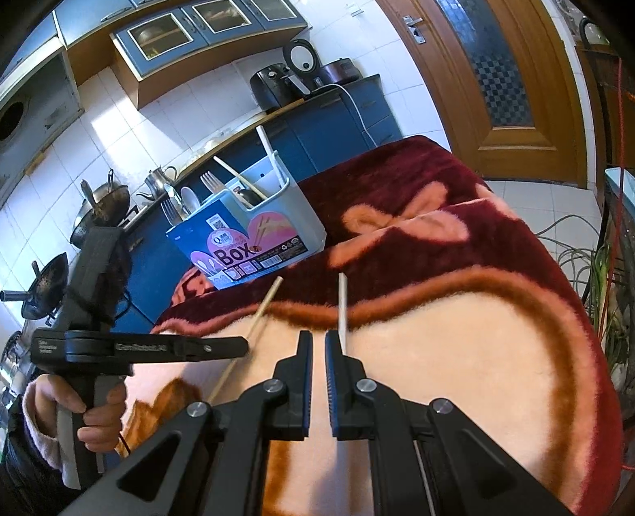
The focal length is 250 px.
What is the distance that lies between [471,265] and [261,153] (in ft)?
2.737

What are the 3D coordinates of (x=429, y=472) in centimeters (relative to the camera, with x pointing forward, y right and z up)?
(4.6, 3.3, -6.1)

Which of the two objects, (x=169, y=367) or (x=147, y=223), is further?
(x=147, y=223)

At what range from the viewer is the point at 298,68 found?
1.184 metres

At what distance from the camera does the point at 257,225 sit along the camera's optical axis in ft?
0.877

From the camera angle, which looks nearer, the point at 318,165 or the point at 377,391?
the point at 377,391

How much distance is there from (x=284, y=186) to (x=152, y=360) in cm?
20.9

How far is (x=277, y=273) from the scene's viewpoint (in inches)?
11.40

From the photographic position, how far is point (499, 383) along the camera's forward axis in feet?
0.294

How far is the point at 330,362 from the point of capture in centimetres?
9.3

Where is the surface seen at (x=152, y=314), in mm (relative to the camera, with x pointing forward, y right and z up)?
(645, -523, -171)

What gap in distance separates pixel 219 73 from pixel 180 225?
1388 millimetres

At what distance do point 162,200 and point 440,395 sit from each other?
0.784 metres

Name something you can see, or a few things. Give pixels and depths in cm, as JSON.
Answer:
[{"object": "white chopstick", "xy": [342, 313], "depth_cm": 18.7}, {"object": "blue utensil box", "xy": [251, 236], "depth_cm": 27.5}]

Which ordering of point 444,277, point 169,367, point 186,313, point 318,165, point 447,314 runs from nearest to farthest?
point 447,314
point 444,277
point 169,367
point 186,313
point 318,165

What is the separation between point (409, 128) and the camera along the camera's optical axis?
1313 mm

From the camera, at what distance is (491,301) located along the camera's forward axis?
12.7cm

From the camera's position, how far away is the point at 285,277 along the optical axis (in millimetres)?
276
